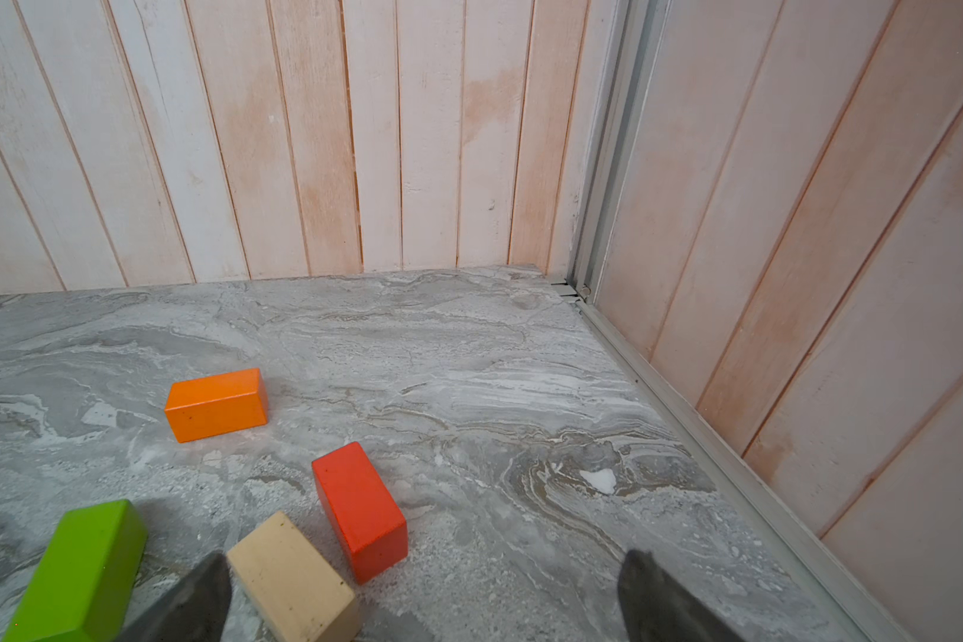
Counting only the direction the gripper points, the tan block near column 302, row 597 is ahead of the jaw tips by 4 centimetres.
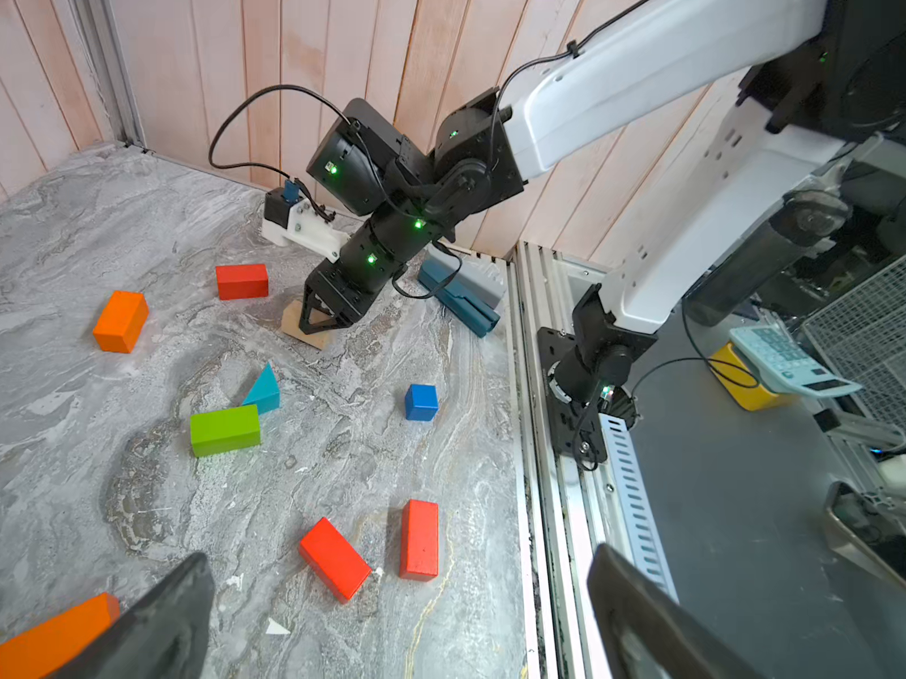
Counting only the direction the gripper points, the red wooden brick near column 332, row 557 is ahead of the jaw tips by 15 centimetres.
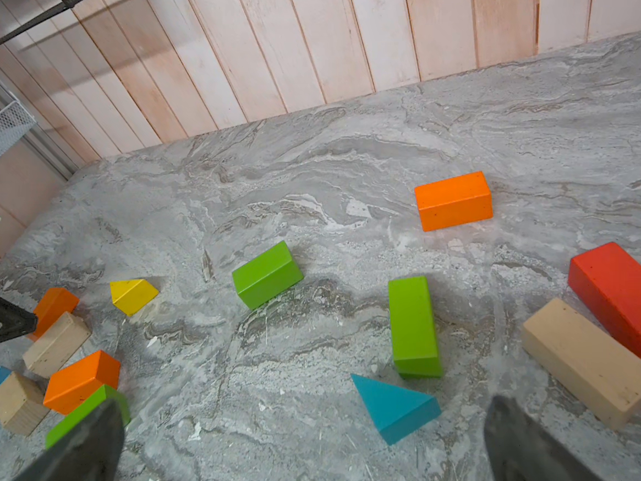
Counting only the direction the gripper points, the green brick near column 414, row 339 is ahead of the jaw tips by 13 centimetres.
